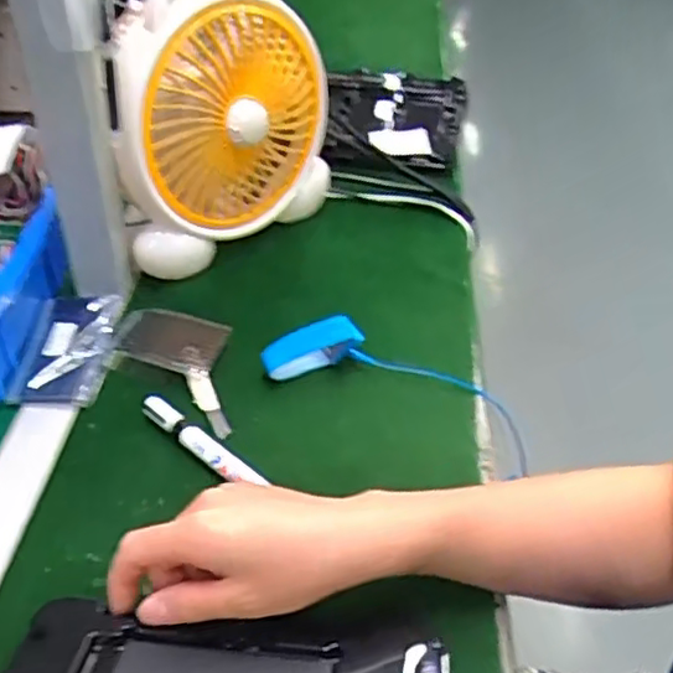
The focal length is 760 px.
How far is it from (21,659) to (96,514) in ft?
0.364

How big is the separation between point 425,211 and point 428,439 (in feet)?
1.005

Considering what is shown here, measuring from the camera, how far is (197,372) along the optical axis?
1.873 feet

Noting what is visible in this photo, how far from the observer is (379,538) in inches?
15.83

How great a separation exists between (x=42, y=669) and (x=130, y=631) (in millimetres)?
46

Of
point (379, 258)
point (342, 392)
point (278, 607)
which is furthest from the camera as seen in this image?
point (379, 258)

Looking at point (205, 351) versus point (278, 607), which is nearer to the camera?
point (278, 607)

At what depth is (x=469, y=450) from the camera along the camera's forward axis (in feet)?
1.755

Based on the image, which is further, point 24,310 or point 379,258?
point 379,258

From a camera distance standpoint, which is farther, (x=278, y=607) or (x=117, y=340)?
(x=117, y=340)

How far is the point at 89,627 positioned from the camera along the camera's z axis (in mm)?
401

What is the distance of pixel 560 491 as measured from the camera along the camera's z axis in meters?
0.460

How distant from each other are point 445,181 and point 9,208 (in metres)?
0.440

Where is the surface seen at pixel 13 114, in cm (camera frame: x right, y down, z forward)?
(-28.8, -19.8, 66.0)

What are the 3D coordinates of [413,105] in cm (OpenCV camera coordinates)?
(9.5, -28.4, 93.7)

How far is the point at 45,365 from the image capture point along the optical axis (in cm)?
56.8

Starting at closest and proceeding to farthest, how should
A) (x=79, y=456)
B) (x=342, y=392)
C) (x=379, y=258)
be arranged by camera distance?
(x=79, y=456) → (x=342, y=392) → (x=379, y=258)

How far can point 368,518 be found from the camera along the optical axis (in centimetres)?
40.9

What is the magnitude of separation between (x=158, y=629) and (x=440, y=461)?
0.221 metres

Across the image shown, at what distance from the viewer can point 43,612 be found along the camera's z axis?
41.0 centimetres

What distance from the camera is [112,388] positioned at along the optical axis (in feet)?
1.827

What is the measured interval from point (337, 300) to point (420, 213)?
0.172m

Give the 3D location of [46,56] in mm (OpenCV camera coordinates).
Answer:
(-195, -189, 499)
